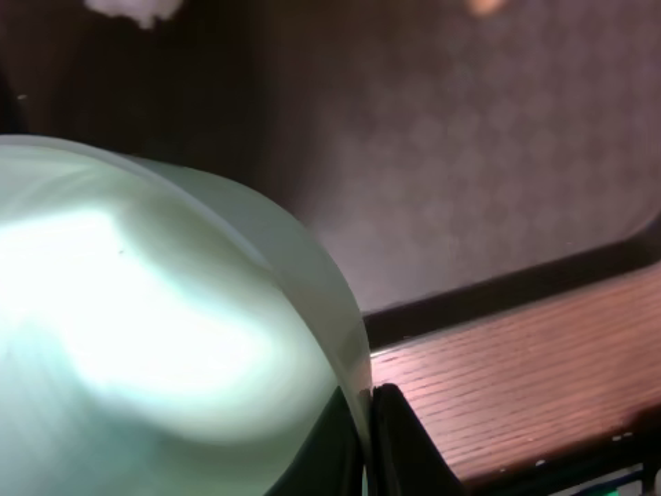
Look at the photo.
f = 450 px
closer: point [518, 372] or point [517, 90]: point [517, 90]
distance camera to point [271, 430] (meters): 0.128
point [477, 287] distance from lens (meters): 0.210
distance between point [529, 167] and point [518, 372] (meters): 0.112
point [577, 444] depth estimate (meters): 0.258
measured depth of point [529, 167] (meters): 0.195
